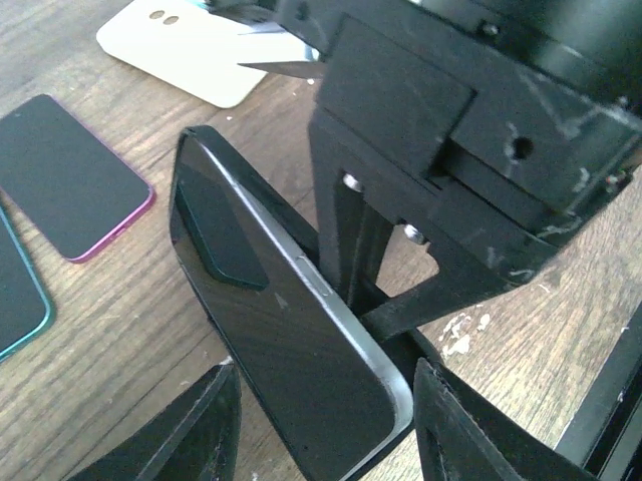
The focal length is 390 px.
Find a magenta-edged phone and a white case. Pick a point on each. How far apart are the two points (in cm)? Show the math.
Magenta-edged phone: pixel (76, 190), depth ≈ 26.7 cm
White case: pixel (188, 52), depth ≈ 32.7 cm
Offset across the image ≈ 13.6 cm
Depth offset = 32.7 - 26.7 = 6.0 cm
Distance = √(offset across the image² + depth offset²) = √(13.6² + 6.0²) = 14.9 cm
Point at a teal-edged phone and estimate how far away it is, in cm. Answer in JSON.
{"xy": [27, 310], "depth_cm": 23.2}
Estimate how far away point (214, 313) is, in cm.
18.7
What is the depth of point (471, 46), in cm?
5.5
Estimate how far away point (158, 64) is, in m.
0.322
